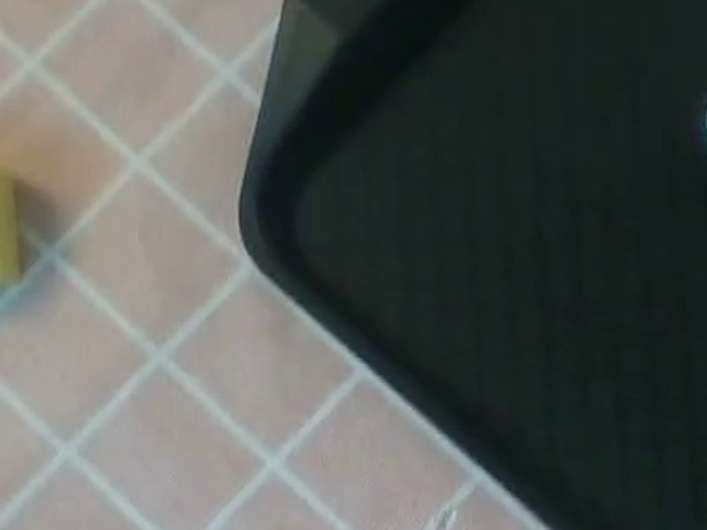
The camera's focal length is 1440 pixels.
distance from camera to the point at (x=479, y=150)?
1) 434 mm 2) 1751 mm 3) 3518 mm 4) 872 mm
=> 1)
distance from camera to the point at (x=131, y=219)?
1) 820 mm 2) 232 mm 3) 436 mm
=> 3)
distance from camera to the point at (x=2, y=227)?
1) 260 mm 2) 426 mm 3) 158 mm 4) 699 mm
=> 2)
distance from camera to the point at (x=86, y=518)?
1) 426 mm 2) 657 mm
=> 1)
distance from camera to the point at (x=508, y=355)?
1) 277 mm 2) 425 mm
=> 2)
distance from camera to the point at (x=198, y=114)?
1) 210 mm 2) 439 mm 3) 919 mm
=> 2)
